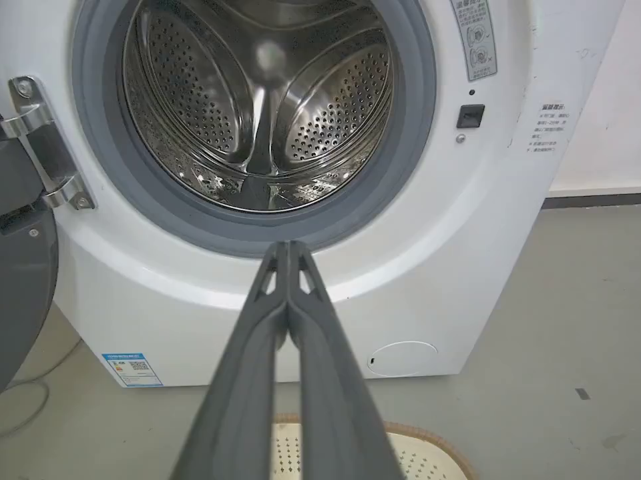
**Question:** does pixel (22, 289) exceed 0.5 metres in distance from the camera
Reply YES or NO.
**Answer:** NO

